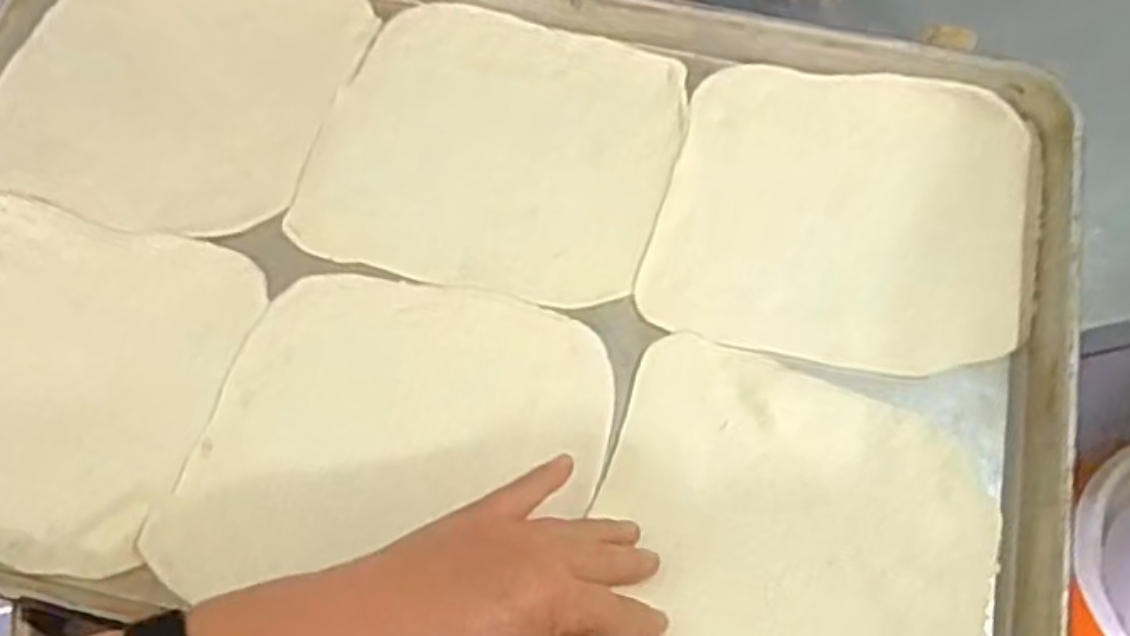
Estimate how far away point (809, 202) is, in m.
0.521
